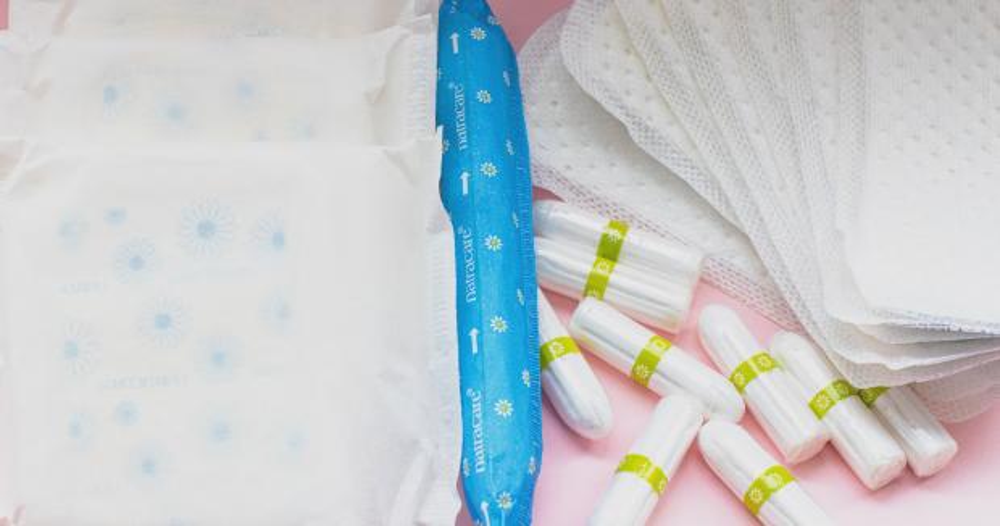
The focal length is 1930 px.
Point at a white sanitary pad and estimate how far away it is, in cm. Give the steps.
Pixel: (236, 87)
Edge pixels: (26, 94), (429, 81)
Size in pixels = sqrt((429 - 26)**2 + (94 - 81)**2) = 403 px
Actual size ~ 9.8 cm
Distance = focal length * actual size / size in pixels = 1930 * 9.8 / 403 = 46.9 cm
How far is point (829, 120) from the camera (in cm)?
48.1
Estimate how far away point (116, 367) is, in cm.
43.7
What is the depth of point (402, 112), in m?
0.477
